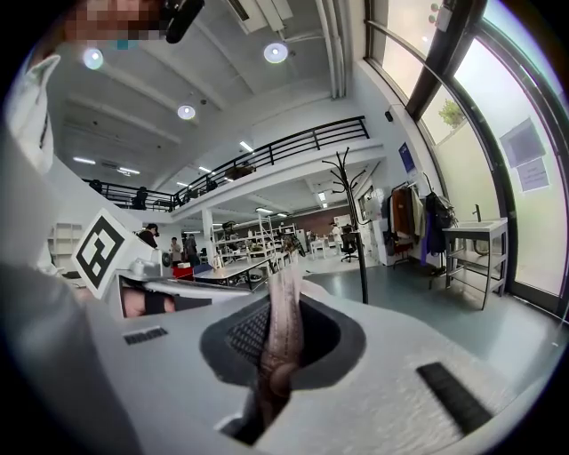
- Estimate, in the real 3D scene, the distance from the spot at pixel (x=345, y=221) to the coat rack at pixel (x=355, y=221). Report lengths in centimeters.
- Roughly 489.0 cm
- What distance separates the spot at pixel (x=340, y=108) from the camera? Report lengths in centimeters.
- Roughly 294.8 cm
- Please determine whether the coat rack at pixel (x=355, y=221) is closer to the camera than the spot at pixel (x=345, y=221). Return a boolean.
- True
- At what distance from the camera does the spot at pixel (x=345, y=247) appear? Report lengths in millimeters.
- Roughly 4363 mm
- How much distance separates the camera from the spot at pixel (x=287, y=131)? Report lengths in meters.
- Roughly 3.450 m
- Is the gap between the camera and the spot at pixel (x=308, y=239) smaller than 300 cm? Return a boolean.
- False
